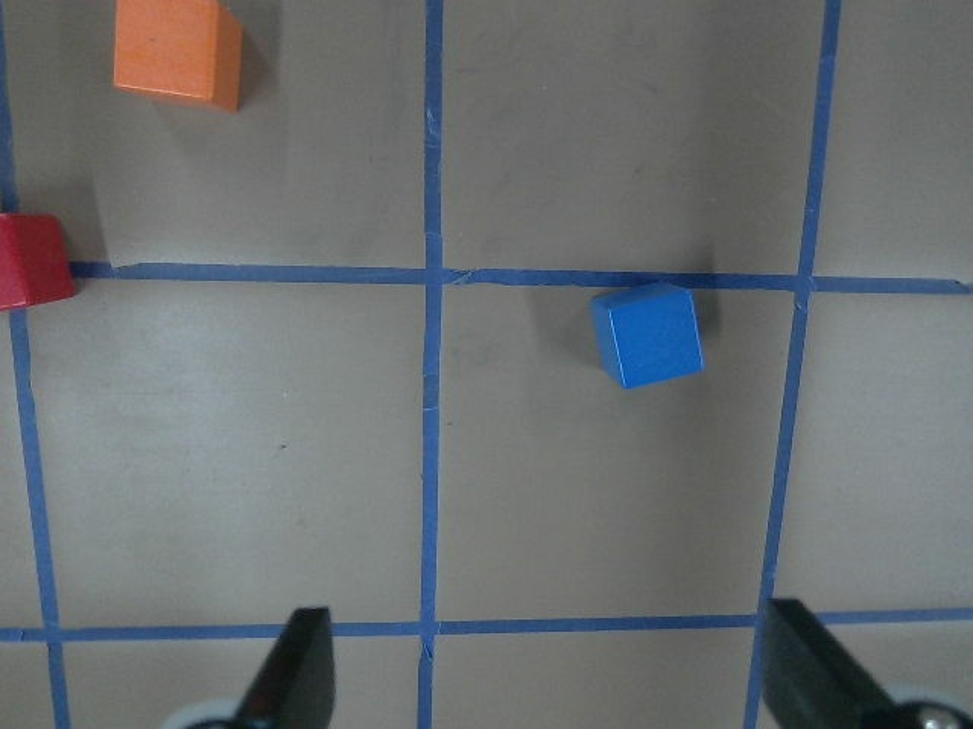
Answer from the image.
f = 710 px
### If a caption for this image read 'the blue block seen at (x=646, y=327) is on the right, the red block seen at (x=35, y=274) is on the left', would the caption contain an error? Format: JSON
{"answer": "no"}

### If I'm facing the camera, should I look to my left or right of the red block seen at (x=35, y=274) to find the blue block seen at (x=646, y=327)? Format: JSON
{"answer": "left"}

